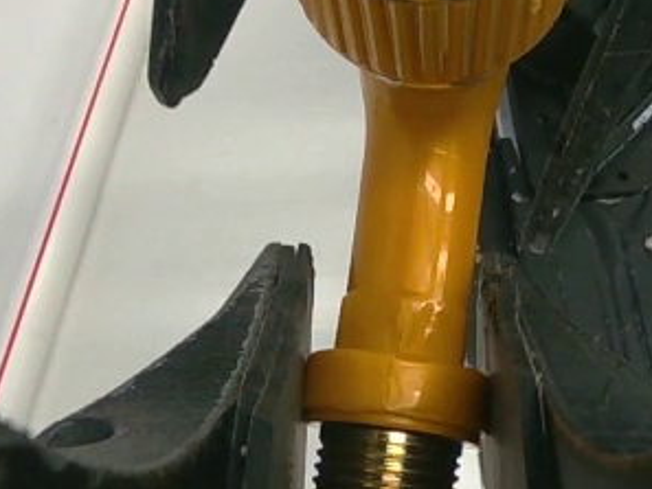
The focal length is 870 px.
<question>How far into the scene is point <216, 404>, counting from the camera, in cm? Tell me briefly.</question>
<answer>The depth is 8.3 cm.</answer>
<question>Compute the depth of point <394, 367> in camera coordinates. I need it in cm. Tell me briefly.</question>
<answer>Point <394, 367> sits about 11.5 cm away.</answer>
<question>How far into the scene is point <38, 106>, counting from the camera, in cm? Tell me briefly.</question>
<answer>The camera is 48.9 cm from point <38, 106>.</answer>
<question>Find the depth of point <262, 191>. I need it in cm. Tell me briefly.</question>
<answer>47.4 cm, roughly.</answer>
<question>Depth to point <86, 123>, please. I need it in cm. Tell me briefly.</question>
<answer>Roughly 46.4 cm from the viewpoint.</answer>
